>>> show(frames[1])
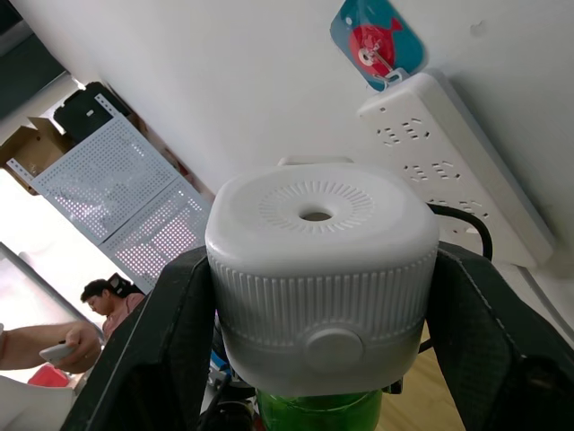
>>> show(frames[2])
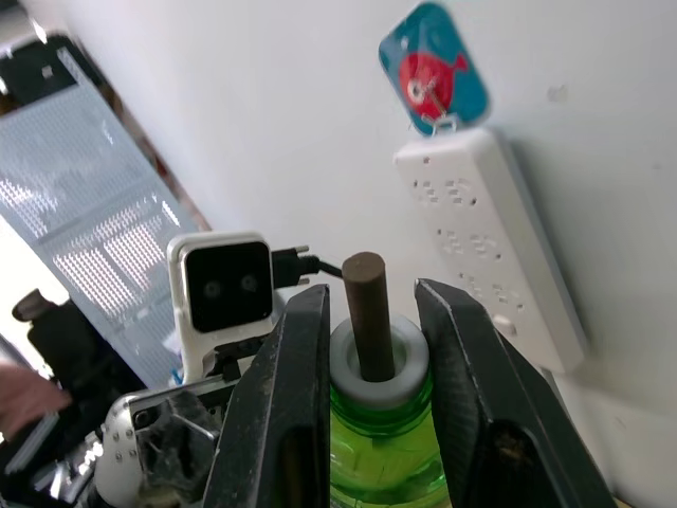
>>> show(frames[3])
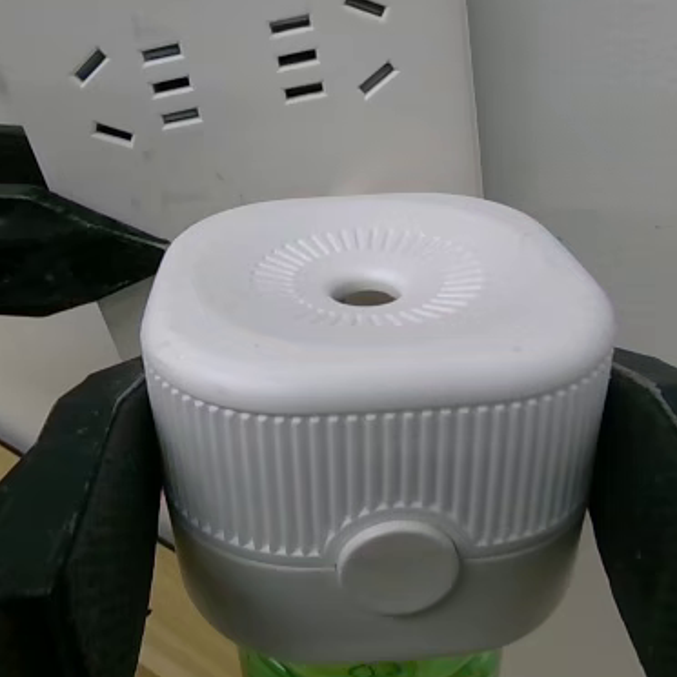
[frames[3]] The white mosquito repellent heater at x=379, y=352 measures 4.9 centimetres across.
